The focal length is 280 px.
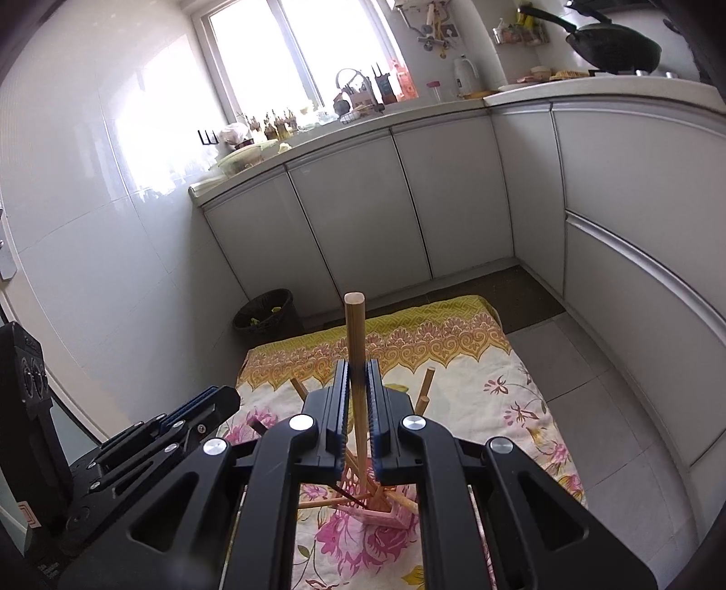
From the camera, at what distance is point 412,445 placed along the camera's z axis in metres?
0.072

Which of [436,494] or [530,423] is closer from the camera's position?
[436,494]

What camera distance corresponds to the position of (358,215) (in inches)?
40.43

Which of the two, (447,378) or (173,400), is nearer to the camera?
(447,378)

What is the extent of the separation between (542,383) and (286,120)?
171.2 cm

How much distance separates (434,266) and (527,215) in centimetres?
44.7

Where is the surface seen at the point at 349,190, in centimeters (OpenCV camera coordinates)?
(-3.1, -40.3, 97.7)

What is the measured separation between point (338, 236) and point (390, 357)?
2.126ft

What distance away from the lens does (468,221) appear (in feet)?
3.421

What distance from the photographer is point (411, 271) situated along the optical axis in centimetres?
115.8

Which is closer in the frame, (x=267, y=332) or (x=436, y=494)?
(x=436, y=494)

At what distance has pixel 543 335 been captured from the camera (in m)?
0.808

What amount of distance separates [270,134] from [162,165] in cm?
74.5

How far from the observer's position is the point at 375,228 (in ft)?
3.464

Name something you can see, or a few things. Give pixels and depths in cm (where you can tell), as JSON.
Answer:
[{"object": "single bamboo chopstick", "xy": [355, 345], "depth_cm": 11.1}, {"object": "basket", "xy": [377, 503]}]

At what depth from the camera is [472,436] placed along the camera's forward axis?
353mm

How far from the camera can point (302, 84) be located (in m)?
1.263

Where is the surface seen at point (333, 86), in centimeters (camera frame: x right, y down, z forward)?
(-14.1, -124.0, 127.2)
